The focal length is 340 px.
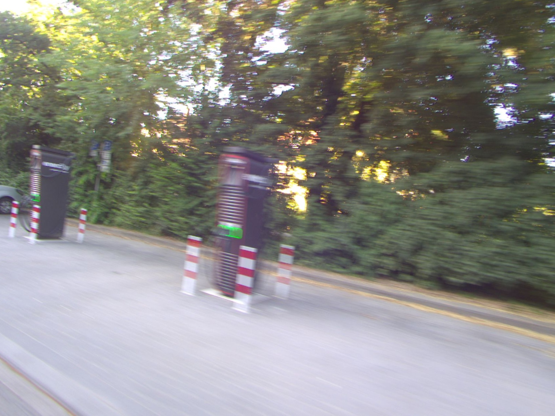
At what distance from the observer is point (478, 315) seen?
6307 millimetres

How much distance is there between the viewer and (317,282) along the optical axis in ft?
25.5

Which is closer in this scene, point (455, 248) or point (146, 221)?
point (455, 248)

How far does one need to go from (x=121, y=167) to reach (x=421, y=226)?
36.3 ft

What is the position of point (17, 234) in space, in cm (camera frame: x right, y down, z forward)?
(-726, 71, 924)

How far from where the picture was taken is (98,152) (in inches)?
540

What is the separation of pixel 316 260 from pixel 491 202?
4008mm

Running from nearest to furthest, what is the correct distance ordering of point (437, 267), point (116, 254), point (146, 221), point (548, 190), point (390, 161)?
point (548, 190) → point (437, 267) → point (116, 254) → point (390, 161) → point (146, 221)

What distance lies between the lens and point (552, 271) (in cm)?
661

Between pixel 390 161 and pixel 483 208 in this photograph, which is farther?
pixel 390 161

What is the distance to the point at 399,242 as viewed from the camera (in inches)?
309

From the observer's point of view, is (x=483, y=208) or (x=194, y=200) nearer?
(x=483, y=208)

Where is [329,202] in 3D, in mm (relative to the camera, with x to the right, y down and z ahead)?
(1630, -157, 10968)

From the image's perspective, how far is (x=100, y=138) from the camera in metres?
13.3

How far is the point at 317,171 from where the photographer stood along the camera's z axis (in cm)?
1090

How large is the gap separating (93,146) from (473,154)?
42.7 ft

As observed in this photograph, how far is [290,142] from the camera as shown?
32.4ft

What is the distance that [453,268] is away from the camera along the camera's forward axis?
24.2ft

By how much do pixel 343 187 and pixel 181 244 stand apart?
201 inches

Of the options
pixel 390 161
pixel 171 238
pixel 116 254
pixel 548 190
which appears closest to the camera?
pixel 548 190

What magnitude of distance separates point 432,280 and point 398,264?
771 millimetres

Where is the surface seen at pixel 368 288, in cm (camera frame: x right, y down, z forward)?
(193, 166, 731)

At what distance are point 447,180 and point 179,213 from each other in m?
7.95
